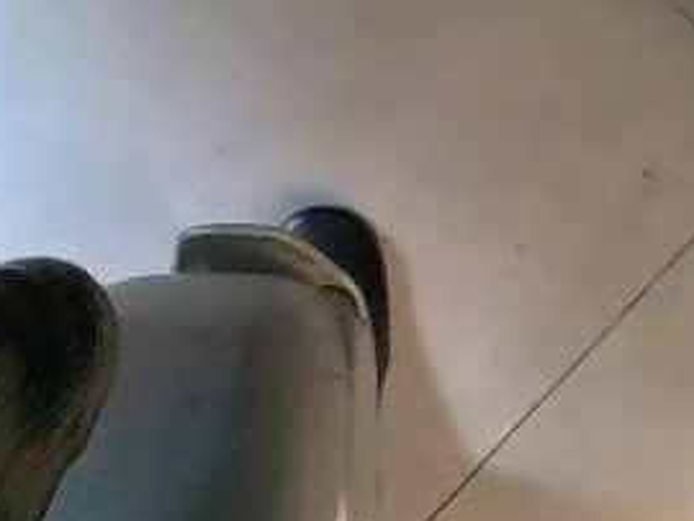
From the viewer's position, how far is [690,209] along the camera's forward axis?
0.620 metres

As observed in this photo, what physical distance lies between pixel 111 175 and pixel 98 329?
1.755 ft

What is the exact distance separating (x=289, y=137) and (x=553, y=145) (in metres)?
0.159

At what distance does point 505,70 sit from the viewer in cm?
60.8

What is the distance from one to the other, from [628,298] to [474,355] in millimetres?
100

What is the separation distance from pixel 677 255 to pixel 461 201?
13.6 cm

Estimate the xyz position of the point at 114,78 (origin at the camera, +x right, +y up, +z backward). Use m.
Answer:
(-0.139, 0.108, -0.610)

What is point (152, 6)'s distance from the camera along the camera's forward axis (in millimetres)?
603

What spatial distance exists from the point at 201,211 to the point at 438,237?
0.472 feet

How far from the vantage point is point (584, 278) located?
0.626 metres

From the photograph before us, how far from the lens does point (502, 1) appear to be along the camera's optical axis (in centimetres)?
60.2

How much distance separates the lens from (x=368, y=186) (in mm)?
618

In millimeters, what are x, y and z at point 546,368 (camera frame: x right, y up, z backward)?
(123, -67, -634)

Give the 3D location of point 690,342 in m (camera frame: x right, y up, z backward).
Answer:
(0.211, -0.051, -0.632)

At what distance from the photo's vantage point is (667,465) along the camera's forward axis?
645 mm

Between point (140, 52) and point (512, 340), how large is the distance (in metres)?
0.285

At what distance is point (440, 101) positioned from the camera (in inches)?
24.03

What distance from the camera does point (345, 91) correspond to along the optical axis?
0.610m
